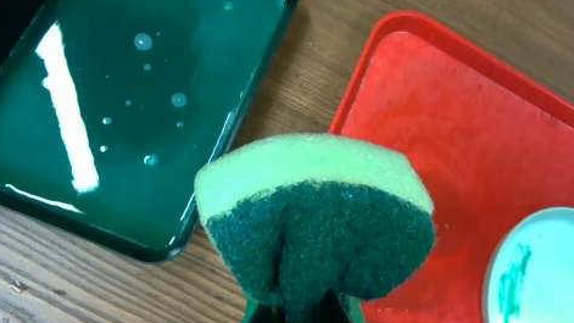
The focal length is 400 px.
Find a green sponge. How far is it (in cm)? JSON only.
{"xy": [316, 206], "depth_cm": 7.4}
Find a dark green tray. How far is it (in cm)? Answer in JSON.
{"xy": [85, 102], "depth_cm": 30.2}
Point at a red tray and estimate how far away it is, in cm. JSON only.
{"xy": [513, 155], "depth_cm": 39.4}
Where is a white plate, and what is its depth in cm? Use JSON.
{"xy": [562, 276], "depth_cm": 38.2}
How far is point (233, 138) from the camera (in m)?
0.321
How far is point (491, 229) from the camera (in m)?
0.375
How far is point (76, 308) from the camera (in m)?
0.282
